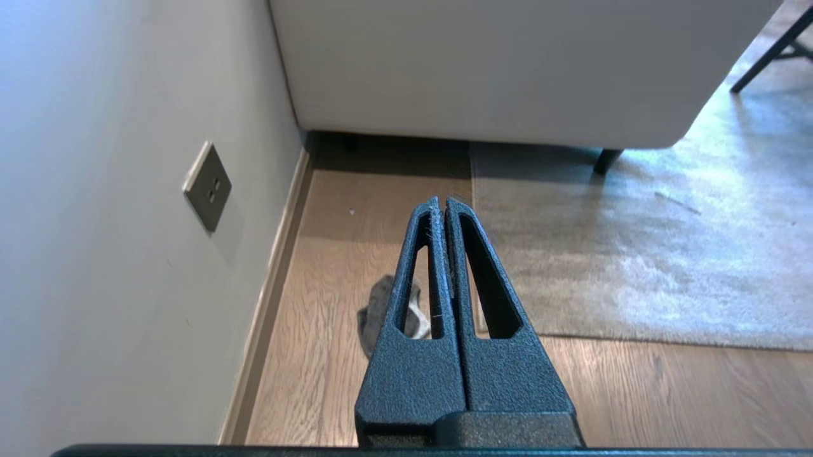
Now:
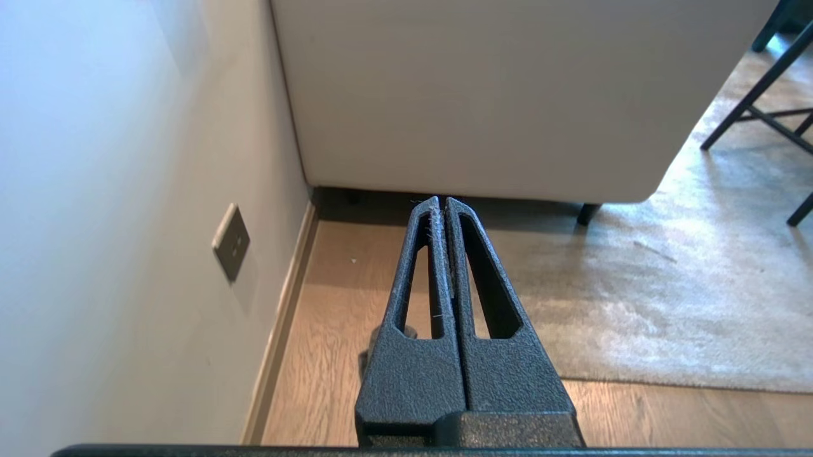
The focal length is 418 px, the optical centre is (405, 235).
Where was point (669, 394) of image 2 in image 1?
[689, 353]
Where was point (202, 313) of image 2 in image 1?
[173, 266]
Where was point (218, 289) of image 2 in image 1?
[194, 239]
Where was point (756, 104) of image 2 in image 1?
[799, 40]
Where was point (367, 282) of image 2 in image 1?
[366, 235]
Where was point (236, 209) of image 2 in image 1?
[211, 149]
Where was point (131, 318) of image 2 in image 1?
[71, 270]
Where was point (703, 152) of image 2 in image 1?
[733, 95]
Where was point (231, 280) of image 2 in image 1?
[209, 230]
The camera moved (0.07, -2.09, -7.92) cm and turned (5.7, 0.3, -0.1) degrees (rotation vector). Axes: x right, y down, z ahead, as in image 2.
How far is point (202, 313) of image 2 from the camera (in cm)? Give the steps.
Match in image 1: (173, 266)
Lens distortion: small
With the camera's turn undone = (173, 266) rotated by (-5.7, -0.3, 0.1) degrees = (167, 308)
Shift in x = 167 - 202 = -35 px
Pixels from centre = 167 - 405 = -238 px
Depth = (focal length * move right - pixels from centre * move ahead) / shift = (418 * 0.07 - (-238) * (-7.92)) / (-35) = (29.26 - 1884.96) / (-35) = -1855.7 / (-35) = 53.0 cm
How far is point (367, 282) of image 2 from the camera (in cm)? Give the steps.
Match in image 1: (366, 235)
Lens distortion: small
With the camera's turn undone = (366, 235) rotated by (-5.7, -0.3, 0.1) degrees = (364, 277)
Shift in y = 277 - 282 = -5 px, too small to triangulate
Estimated depth: about 101.2 cm
